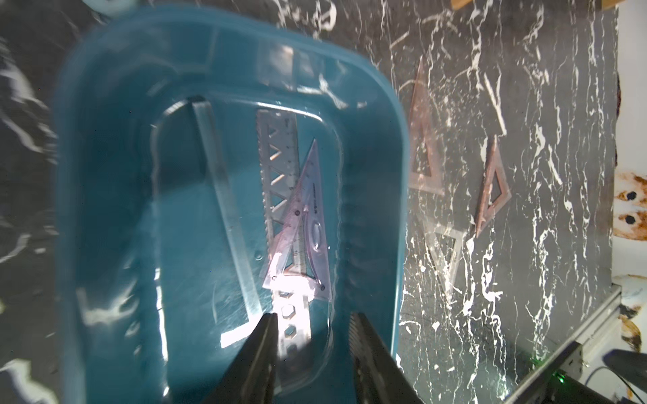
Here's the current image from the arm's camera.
(1) Along the viewing direction, how far away is the purple triangle at (313,209)?
A: 55 mm
B: 126 mm
C: 189 mm
D: 83 mm
Solution: C
(2) How far sideways must you move the gripper to be aligned with the purple triangle at (313,209)?
Solution: 2 mm to the left
